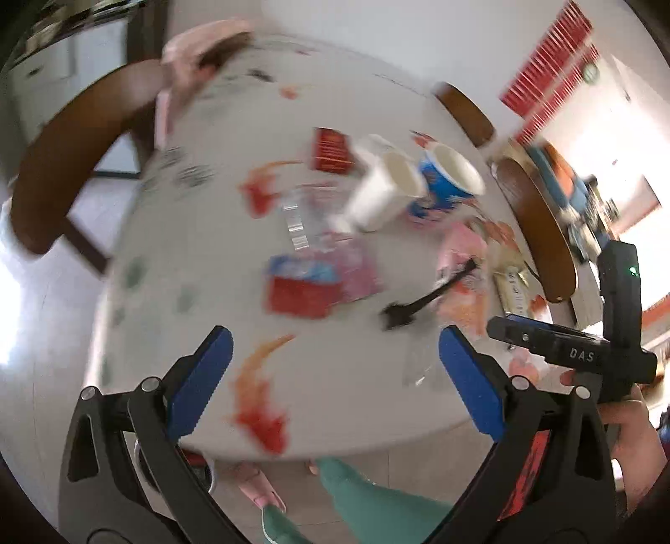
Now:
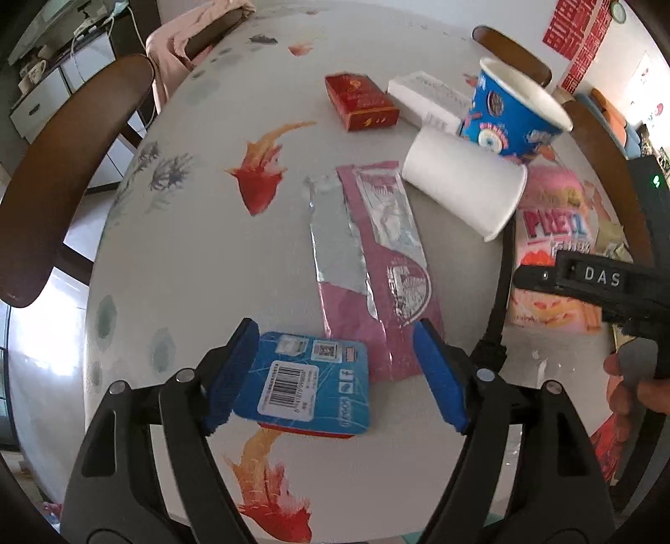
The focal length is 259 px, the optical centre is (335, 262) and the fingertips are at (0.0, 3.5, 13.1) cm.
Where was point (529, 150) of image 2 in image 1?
[448, 206]
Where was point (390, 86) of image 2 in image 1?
[355, 144]
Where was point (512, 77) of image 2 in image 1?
[450, 156]
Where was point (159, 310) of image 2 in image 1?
[184, 270]
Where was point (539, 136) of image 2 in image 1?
[457, 199]
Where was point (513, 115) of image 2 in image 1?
[439, 186]
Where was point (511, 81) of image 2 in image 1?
[447, 158]
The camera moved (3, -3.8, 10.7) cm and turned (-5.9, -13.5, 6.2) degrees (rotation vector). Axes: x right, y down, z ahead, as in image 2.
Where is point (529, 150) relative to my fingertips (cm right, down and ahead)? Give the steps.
In image 1: (448, 206)
Lens distortion: too large to triangulate
Depth by eye ~ 15.1 cm
Right of the camera ~ 15.7 cm
Down from the camera ~ -9.1 cm
Offset = (right, down, depth) - fingertips = (15.7, -9.1, 15.1) - (0.0, 3.5, 13.1) = (15.7, -12.6, 2.0) cm
Between the fingers? no
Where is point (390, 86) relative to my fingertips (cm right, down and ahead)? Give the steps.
In image 1: (355, 144)
Lens distortion: too large to triangulate
Depth by eye ~ 22.3 cm
Right of the camera ~ 5.8 cm
Down from the camera ~ -18.7 cm
Offset = (right, down, depth) - fingertips = (5.8, -18.7, 22.3) - (0.0, 3.5, 13.1) = (5.8, -22.2, 9.2) cm
Between the fingers? no
